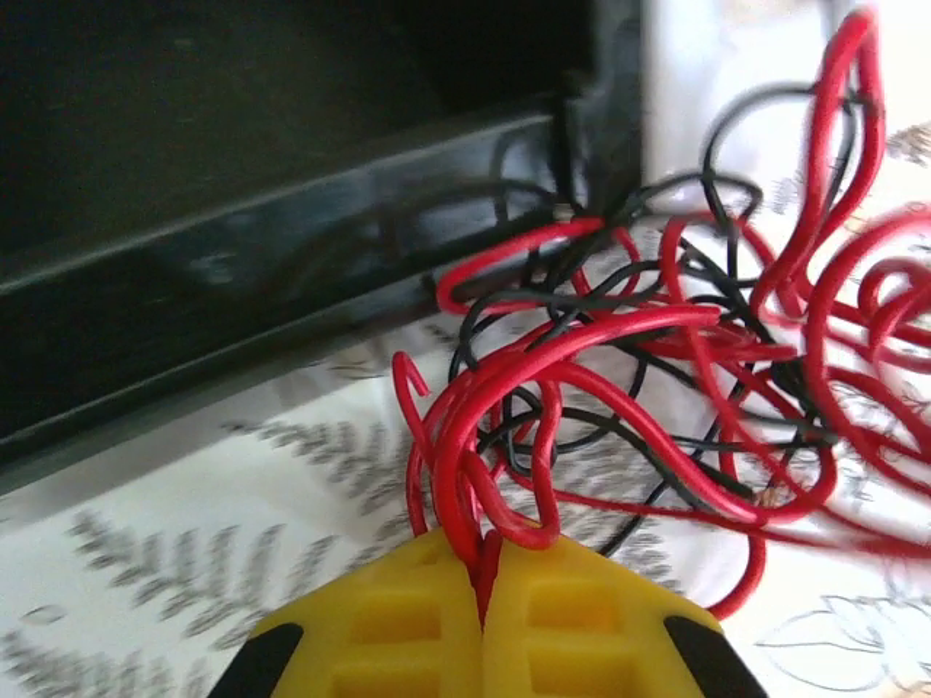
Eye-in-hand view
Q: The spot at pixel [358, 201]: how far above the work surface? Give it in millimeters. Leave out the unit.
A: 36
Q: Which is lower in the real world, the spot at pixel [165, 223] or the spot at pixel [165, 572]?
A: spot at pixel [165, 572]
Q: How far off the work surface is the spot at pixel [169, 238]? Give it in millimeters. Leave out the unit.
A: 38
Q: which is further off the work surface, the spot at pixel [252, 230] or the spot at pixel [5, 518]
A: spot at pixel [252, 230]
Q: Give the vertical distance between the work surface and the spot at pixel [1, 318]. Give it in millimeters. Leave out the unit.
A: 36
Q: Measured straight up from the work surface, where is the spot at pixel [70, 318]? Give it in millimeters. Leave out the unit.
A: 33
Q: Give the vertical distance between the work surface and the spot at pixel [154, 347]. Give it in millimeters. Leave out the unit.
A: 25
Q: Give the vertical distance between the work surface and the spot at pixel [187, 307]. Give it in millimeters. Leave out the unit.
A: 29
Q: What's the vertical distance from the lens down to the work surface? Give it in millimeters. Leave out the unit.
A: 110
